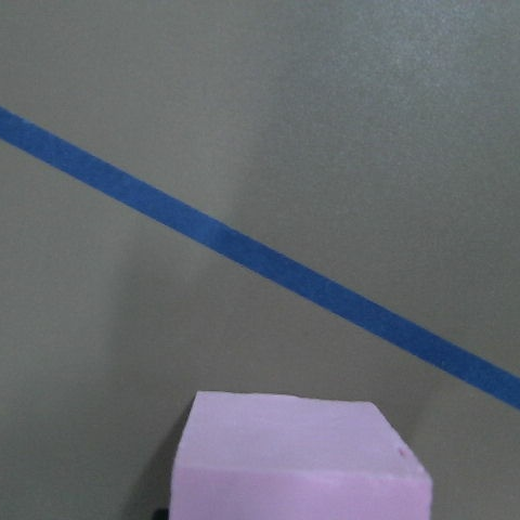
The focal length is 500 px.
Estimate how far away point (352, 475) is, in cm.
11.8
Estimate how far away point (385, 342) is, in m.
0.177
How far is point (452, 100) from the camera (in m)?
0.173
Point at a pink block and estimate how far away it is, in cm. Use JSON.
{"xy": [260, 455], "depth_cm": 12.5}
